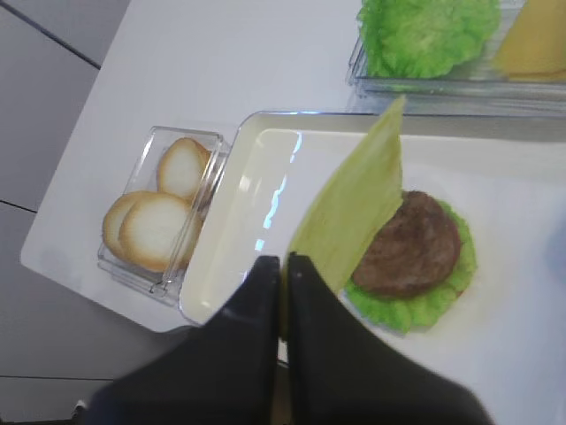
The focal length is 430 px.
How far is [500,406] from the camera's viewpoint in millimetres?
308

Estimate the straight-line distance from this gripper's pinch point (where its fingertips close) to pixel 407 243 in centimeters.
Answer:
24.3

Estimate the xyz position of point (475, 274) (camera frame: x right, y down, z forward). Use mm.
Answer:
(152, 61, 348)

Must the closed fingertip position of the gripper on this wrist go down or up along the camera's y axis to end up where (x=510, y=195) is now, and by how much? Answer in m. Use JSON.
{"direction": "up", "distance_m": 0.028}

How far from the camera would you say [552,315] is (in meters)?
0.311

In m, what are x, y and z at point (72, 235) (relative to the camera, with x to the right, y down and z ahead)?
(-0.334, 0.056, 0.681)

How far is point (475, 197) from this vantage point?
0.369 metres

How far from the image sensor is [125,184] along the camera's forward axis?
2.144 ft

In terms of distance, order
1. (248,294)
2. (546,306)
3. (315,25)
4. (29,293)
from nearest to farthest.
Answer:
(248,294)
(546,306)
(315,25)
(29,293)

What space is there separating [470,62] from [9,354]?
3.935 feet

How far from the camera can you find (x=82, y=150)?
2.479 ft

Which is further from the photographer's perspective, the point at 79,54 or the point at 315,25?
the point at 79,54

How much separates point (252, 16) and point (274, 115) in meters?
0.213

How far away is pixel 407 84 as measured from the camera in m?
0.389

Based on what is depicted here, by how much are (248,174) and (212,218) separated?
68 mm

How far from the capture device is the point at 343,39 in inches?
20.43

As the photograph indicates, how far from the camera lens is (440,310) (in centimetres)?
33.3

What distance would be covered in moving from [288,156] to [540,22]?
0.268 m

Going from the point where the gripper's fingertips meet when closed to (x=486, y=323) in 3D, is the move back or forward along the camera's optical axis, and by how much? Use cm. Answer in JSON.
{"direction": "forward", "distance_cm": 20.9}

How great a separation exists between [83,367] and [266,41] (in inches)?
42.76

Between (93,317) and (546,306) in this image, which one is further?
(93,317)

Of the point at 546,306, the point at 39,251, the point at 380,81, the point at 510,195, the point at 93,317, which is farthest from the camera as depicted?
the point at 93,317

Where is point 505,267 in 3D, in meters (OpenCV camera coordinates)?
(0.171, 0.053, 0.338)

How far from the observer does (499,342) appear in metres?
0.322

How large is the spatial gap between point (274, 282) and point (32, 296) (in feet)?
3.912

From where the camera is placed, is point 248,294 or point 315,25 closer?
point 248,294

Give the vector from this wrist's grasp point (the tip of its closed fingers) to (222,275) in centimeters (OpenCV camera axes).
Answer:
(-7.1, 6.2, 36.7)
